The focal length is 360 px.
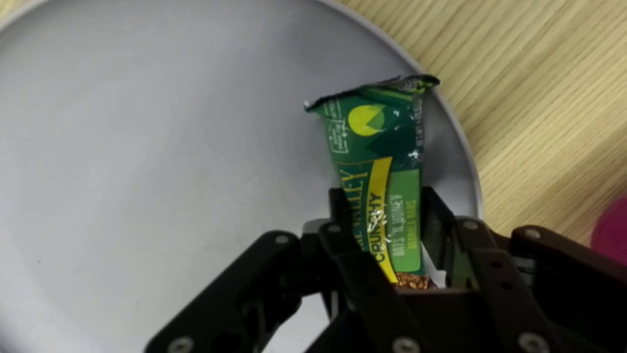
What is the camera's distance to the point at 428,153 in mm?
169

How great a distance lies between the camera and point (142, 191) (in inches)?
6.96

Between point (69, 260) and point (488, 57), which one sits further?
point (69, 260)

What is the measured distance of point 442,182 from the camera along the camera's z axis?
0.175 metres

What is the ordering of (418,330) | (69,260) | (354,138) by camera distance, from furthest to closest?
(69,260), (354,138), (418,330)

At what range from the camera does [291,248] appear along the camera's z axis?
0.118 metres

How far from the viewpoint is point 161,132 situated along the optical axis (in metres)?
0.167

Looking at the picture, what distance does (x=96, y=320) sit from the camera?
8.02 inches

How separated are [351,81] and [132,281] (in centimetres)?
15.7

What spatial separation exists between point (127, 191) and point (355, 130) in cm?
11.8

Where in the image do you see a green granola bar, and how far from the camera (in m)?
[374, 132], 0.140 m

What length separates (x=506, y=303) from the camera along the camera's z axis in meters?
0.082

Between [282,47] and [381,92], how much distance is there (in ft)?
0.158

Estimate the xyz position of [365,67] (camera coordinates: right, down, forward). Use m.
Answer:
(0.021, -0.045, 0.155)

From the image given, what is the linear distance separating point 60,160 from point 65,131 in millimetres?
15

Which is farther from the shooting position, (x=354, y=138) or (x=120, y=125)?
(x=120, y=125)

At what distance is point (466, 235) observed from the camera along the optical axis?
120mm

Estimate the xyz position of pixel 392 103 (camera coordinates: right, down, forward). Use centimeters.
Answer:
(2.9, -2.6, 13.7)
